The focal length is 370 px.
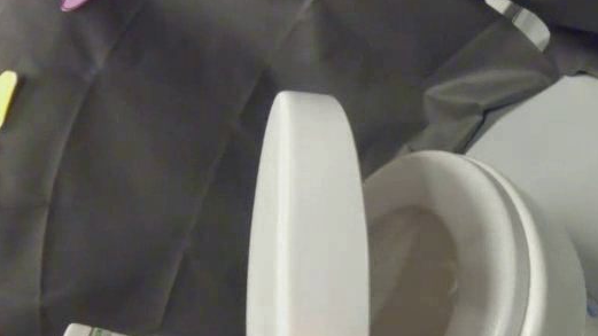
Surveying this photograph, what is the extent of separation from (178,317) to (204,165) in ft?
1.76

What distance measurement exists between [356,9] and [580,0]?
554 mm

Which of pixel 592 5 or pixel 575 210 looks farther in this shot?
pixel 575 210

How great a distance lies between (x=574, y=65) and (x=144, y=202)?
1.20m

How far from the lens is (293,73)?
918 millimetres

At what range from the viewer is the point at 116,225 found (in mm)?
892

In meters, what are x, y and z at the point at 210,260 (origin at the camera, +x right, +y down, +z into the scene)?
(-0.259, 0.289, 1.000)

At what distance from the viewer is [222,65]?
0.88m

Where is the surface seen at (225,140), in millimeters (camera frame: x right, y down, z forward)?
(-188, -84, 932)

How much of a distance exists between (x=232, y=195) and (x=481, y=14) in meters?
0.90

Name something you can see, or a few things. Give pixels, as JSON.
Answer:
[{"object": "white seat ring", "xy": [486, 270]}, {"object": "round white plastic toilet lid", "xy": [305, 252]}]

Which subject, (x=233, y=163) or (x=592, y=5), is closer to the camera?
(x=592, y=5)

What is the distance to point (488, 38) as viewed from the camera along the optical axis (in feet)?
2.97

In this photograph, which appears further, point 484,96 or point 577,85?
point 484,96

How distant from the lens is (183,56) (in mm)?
844

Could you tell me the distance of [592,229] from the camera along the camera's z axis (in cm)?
50.4

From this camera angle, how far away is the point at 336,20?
0.88 metres

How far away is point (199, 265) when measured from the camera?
39.06 inches
